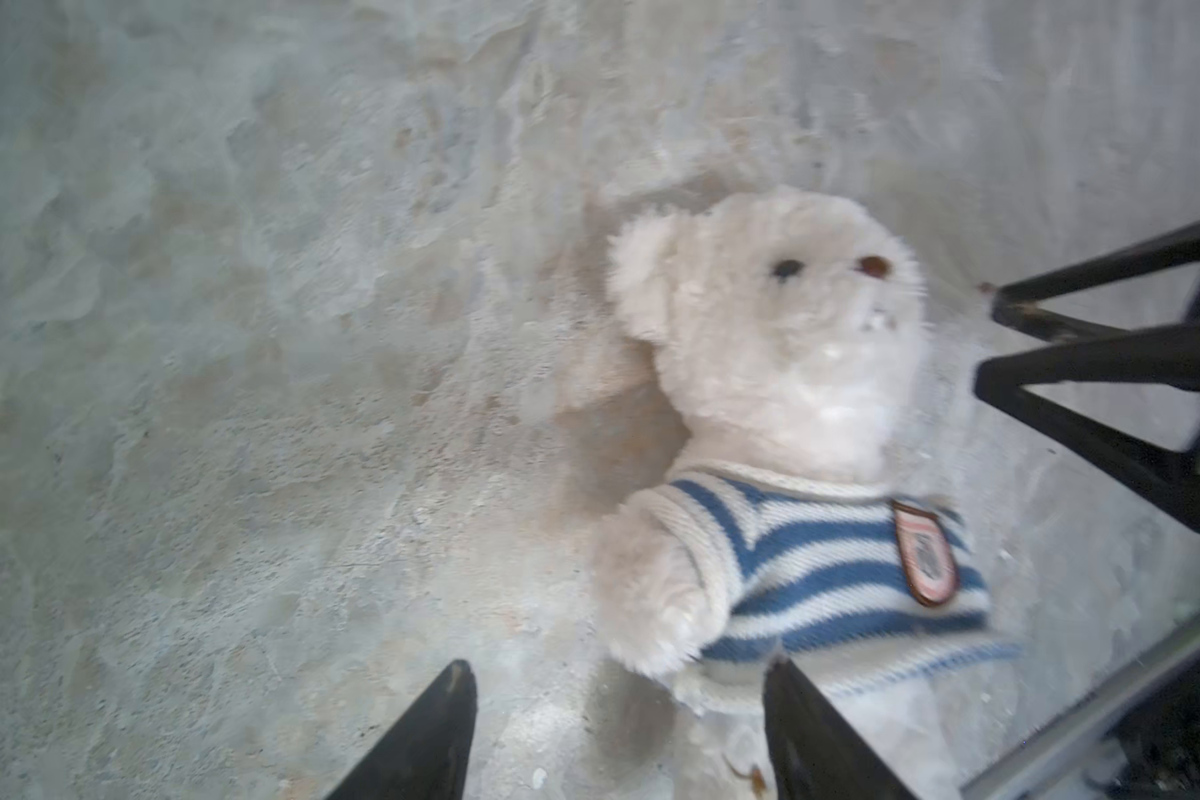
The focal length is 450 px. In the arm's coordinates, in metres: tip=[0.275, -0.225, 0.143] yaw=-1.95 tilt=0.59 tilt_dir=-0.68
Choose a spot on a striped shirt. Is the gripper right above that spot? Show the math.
Striped shirt: at (817, 567)
Where the gripper would land: (560, 558)
Gap right in the image ≈ 0.087 m
Gap up in the image ≈ 0.008 m (as if seen from straight overhead; perspective puts the point's pixel below the landing spot)
Image right, in the arm's axes = (cos(yaw), sin(yaw)) = (cos(-1.95), sin(-1.95)) = (-0.370, -0.929)
Image up, in the arm's axes = (-sin(yaw), cos(yaw)) = (0.929, -0.370)
Move = gap right × image right + gap up × image up = 0.087 × (-0.370, -0.929) + 0.008 × (0.929, -0.370) = (-0.025, -0.084) m
Goal = tip + move = (0.275, -0.225) + (-0.025, -0.084) = (0.250, -0.309) m
Distance to move = √((-0.025)² + (-0.084)²) = 0.088 m
Lined up (within 0.02 m)? 0.088 ≥ 0.02, so no
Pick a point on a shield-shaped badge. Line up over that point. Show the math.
Shield-shaped badge: at (925, 554)
Where the gripper would land: (560, 558)
Gap right in the image ≈ 0.139 m
Gap up in the image ≈ 0.009 m
Image right, in the arm's axes = (cos(yaw), sin(yaw)) = (cos(-1.95), sin(-1.95)) = (-0.370, -0.929)
Image up, in the arm's axes = (-sin(yaw), cos(yaw)) = (0.929, -0.370)
Move = gap right × image right + gap up × image up = 0.139 × (-0.370, -0.929) + 0.009 × (0.929, -0.370) = (-0.043, -0.132) m
Goal = tip + move = (0.275, -0.225) + (-0.043, -0.132) = (0.232, -0.357) m
Distance to move = √((-0.043)² + (-0.132)²) = 0.139 m
Lined up before the move (within 0.02 m)? 0.139 ≥ 0.02, so no
